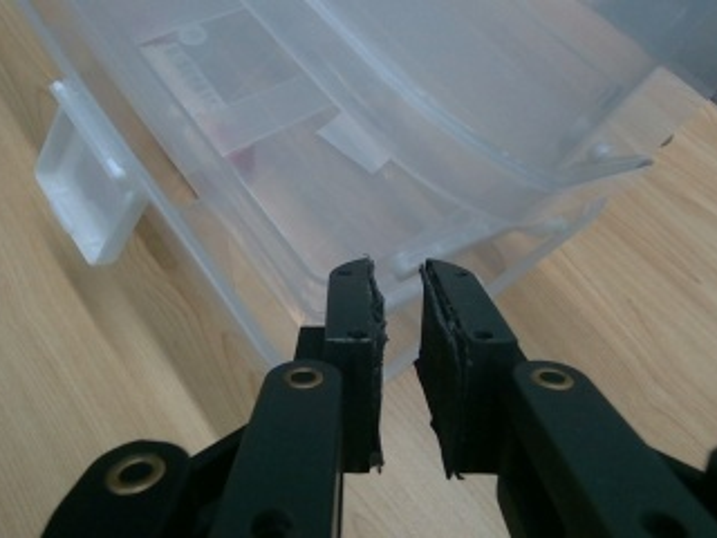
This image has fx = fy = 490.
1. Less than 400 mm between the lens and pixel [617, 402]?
yes
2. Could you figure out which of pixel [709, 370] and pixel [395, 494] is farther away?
Pixel [709, 370].
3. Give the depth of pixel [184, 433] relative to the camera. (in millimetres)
That's 247 mm.
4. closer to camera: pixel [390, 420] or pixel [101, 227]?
Pixel [101, 227] is the nearer one.
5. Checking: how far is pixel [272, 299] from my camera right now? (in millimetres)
Depth: 280 mm.
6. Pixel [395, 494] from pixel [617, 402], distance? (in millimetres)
roughly 146 mm
